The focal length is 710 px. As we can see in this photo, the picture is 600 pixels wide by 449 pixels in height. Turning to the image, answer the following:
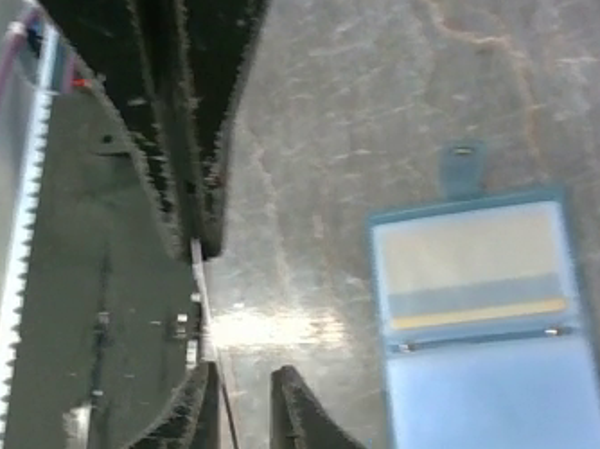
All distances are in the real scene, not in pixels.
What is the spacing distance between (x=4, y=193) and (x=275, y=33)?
20.3 centimetres

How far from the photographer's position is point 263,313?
0.390m

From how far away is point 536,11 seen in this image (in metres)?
0.429

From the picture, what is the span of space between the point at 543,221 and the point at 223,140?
27.9 centimetres

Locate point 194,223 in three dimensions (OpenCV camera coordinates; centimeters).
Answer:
(-2.2, 0.0, 14.8)

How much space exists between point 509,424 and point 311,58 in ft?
0.807

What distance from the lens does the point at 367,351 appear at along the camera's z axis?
1.218ft

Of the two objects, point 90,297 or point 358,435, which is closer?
point 358,435

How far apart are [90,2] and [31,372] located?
34.3 centimetres

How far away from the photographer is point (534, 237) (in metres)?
0.369

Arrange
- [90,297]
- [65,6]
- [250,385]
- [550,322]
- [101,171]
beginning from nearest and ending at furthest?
[65,6]
[550,322]
[250,385]
[90,297]
[101,171]

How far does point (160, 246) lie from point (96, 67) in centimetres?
30.8

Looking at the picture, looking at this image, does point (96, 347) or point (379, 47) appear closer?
point (96, 347)

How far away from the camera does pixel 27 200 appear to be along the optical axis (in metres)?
0.444

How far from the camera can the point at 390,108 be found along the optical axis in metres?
0.423

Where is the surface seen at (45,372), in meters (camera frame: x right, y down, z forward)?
(-0.149, 0.087, 0.397)

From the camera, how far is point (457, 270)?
0.369m

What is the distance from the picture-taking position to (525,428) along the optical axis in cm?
32.9

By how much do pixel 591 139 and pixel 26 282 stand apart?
1.101ft

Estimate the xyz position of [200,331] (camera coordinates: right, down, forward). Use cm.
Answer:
(-5.7, 6.1, 39.2)

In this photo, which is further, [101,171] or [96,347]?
[101,171]

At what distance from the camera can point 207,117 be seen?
124 millimetres

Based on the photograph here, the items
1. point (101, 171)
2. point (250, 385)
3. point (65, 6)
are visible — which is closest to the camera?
point (65, 6)
